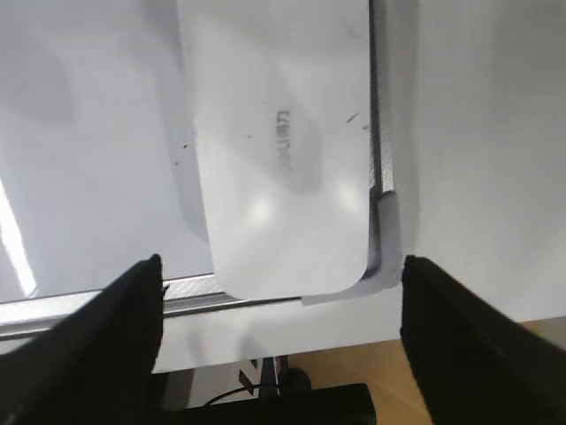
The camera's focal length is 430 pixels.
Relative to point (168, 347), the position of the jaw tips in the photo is higher.
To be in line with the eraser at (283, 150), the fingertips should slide 0.2 centimetres right.
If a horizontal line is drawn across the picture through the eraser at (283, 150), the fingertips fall below it.
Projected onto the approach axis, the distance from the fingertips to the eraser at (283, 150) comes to 4.1 centimetres.
